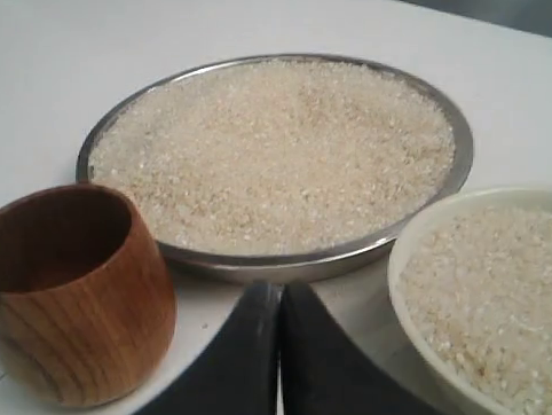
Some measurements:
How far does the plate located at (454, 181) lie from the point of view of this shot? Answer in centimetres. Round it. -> 30 cm.
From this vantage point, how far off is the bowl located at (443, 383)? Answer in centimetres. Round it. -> 20 cm.
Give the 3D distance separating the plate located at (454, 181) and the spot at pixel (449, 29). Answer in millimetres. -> 299 mm.
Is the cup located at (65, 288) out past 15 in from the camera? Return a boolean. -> False
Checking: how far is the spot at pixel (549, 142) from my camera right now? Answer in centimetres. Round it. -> 38 cm.
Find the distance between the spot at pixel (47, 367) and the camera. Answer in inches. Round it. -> 8 in.
